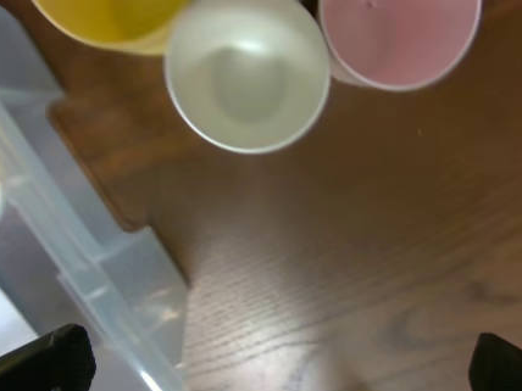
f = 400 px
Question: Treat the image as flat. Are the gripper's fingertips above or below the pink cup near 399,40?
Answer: below

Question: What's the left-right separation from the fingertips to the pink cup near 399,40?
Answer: 8.1 cm right

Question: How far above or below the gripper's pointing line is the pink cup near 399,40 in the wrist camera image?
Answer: 7.0 cm up

